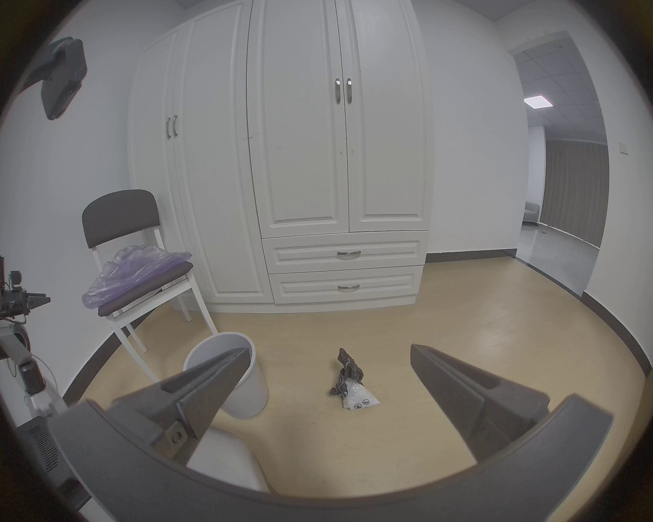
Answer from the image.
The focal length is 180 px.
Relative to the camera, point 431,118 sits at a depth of 561 millimetres.
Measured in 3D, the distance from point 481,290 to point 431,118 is 1141 millimetres.
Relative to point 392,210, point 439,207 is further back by 523 millimetres.
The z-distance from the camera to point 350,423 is 433 millimetres.
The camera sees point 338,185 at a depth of 692 millimetres.
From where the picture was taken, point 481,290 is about 1003 millimetres away.
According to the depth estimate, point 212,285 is 877 millimetres from the camera.
